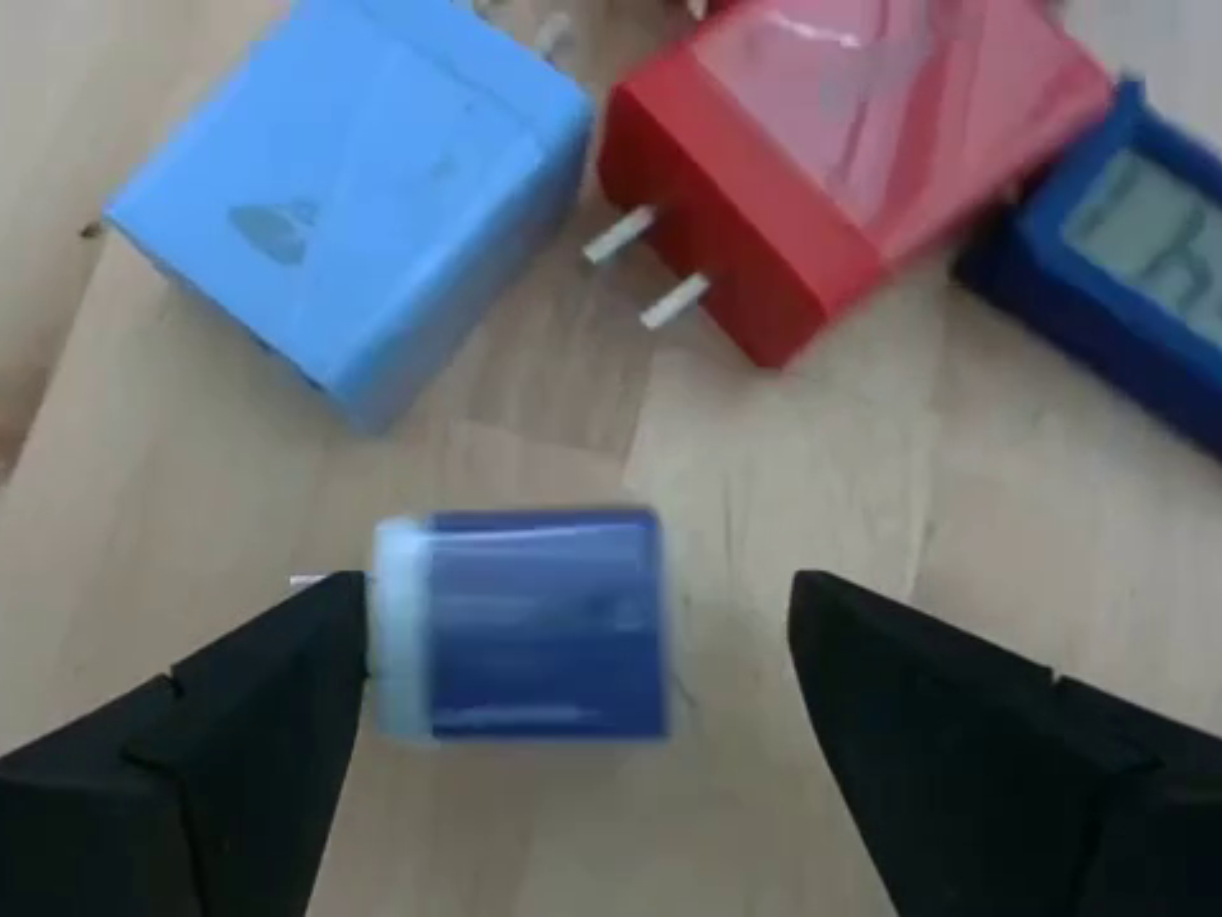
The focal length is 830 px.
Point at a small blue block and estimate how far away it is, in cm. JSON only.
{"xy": [520, 625], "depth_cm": 9.4}
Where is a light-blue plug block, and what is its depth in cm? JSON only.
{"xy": [347, 189], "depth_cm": 10.6}
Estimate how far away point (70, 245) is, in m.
0.141
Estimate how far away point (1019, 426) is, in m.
0.132
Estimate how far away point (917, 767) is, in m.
0.078
